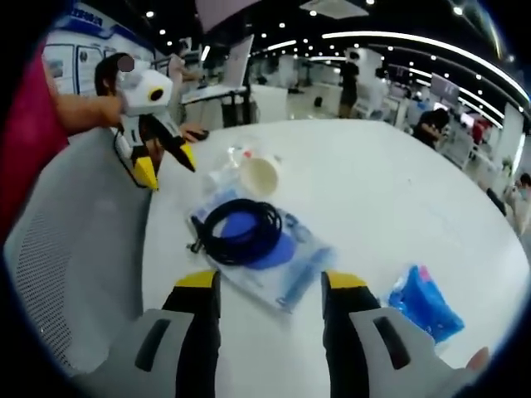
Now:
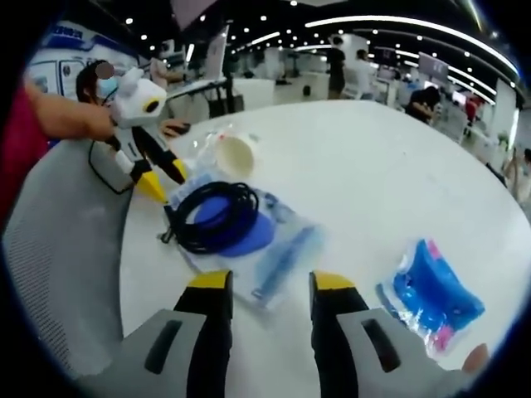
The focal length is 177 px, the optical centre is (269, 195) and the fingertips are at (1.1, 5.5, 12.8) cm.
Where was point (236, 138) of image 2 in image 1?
[262, 158]
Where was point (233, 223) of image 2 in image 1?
[258, 240]
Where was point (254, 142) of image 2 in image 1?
[278, 163]
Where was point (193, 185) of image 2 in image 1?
[219, 199]
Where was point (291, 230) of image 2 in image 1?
[310, 250]
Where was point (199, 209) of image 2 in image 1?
[225, 223]
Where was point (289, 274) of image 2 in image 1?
[308, 286]
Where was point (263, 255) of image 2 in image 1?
[286, 270]
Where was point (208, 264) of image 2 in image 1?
[237, 275]
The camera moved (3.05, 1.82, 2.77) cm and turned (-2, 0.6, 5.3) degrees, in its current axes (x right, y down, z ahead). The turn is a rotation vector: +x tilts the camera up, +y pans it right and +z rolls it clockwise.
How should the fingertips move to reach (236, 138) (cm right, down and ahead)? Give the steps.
Match in image 1: (262, 158)
Lens distortion: too large to triangulate
Depth ≈ 24.8 cm
Right of the camera ≈ -4.8 cm
Down from the camera ≈ -8.5 cm
Offset = (right, down, depth) − fingertips = (-4.8, -8.5, 24.8) − (1.1, 5.5, 12.8) = (-5.9, -14.0, 12.0) cm
Is that point where the fingertips would close? no
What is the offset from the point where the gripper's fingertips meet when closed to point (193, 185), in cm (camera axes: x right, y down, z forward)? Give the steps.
Match in image 1: (219, 199)
Lens distortion: too large to triangulate
Depth ≈ 24.9 cm
Right of the camera ≈ -11.4 cm
Down from the camera ≈ -1.6 cm
Offset = (right, down, depth) − fingertips = (-11.4, -1.6, 24.9) − (1.1, 5.5, 12.8) = (-12.5, -7.1, 12.1) cm
Is that point where the fingertips would close? no
